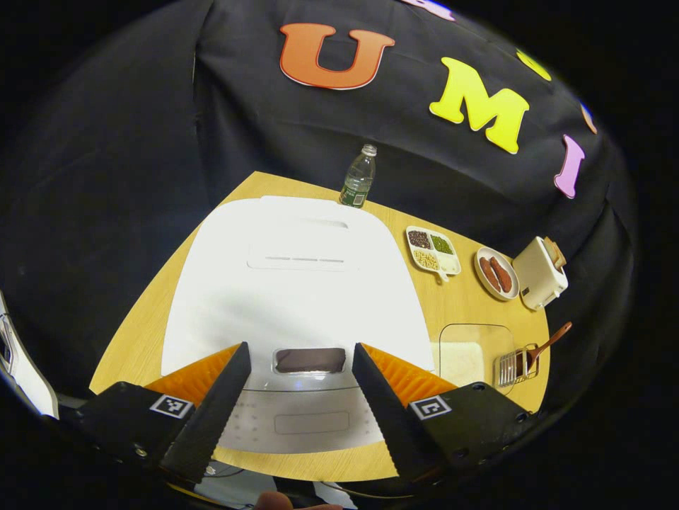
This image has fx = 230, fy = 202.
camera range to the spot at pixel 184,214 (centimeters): 63.2
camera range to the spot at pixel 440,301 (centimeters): 42.6
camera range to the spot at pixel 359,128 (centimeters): 52.9
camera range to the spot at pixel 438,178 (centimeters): 60.9
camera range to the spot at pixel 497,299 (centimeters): 47.6
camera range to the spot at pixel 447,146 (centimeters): 53.0
